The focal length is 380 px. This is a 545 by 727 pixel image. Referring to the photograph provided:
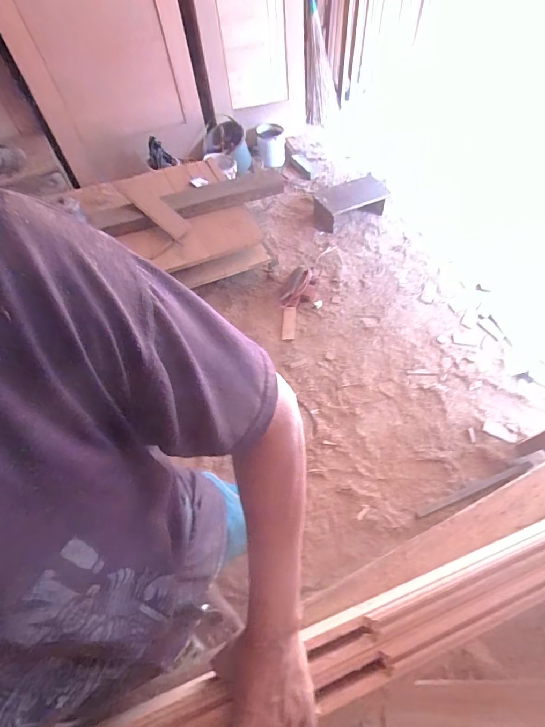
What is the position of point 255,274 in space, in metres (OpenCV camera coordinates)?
(-0.073, -0.428, 1.865)

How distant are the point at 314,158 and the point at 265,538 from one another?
237.0cm

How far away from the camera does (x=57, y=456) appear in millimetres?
196

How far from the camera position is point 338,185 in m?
2.036

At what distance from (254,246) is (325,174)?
0.949m

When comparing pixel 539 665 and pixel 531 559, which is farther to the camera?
pixel 539 665

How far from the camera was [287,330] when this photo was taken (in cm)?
168.0

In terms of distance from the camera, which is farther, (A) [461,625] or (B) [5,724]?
(A) [461,625]

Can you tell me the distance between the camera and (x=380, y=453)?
1394 mm

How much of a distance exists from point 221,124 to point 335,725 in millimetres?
2451

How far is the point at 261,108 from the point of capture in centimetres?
200.4

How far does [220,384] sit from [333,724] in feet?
3.549

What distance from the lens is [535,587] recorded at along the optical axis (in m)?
0.442

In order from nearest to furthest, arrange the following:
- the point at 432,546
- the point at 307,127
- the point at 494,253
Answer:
the point at 432,546, the point at 494,253, the point at 307,127

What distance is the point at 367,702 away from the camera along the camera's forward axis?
89.7cm

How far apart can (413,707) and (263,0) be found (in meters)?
2.601

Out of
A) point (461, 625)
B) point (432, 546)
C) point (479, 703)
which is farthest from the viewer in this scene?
point (479, 703)

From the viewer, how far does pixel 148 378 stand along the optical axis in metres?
0.223

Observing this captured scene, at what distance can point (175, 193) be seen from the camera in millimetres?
1666

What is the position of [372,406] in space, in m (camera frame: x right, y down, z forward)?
(0.408, 0.176, 1.475)

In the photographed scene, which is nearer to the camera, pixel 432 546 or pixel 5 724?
pixel 5 724

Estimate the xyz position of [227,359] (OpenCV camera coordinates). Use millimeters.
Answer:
(-32, -2, 291)

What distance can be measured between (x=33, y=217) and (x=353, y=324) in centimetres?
160.2
